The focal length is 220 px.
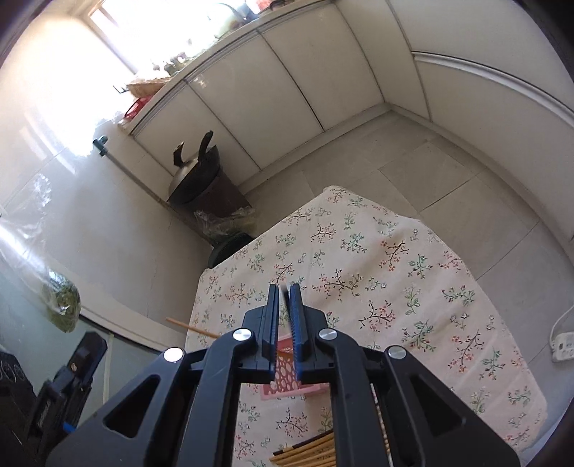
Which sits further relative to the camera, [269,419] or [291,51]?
[291,51]

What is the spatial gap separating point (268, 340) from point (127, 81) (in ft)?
5.772

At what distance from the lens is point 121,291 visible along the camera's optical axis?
20.41 inches

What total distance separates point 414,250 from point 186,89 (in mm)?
1070

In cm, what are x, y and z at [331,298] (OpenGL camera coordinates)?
(7.9, -9.9, -34.8)

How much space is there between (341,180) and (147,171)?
0.916 m

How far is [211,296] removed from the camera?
50.3 cm

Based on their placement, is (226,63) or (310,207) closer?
(310,207)

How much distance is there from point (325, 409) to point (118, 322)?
468 millimetres

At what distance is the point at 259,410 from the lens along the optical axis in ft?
0.940

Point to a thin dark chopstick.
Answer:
(285, 293)

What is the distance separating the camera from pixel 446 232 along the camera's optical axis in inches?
20.93

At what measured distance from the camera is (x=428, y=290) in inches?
10.47

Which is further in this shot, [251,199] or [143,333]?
[251,199]

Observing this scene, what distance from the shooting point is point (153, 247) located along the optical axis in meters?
0.743

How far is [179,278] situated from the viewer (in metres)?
0.797

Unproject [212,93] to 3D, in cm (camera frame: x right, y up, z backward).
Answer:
(-32.7, 66.5, -82.2)

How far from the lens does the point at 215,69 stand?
746 millimetres
